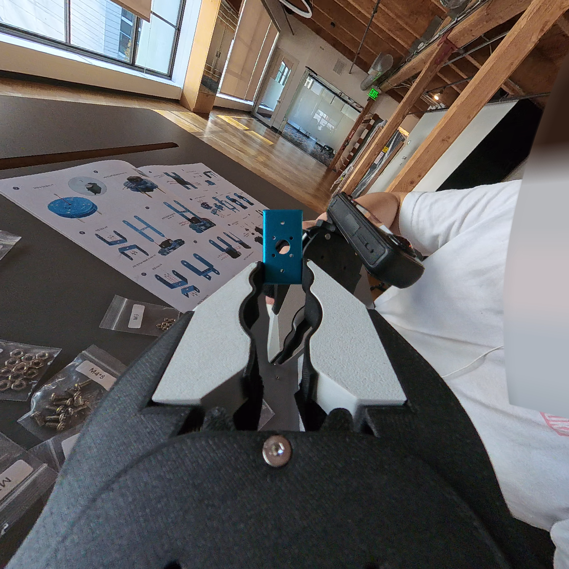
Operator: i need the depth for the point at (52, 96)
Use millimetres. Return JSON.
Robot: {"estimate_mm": 2725}
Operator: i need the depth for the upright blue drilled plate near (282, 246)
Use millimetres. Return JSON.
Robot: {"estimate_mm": 138}
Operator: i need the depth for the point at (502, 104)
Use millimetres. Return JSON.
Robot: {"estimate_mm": 3693}
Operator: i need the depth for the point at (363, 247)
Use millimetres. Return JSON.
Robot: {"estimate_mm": 180}
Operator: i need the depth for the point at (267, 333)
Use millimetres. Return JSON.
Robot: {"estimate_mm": 308}
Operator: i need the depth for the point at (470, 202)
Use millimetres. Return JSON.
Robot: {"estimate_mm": 377}
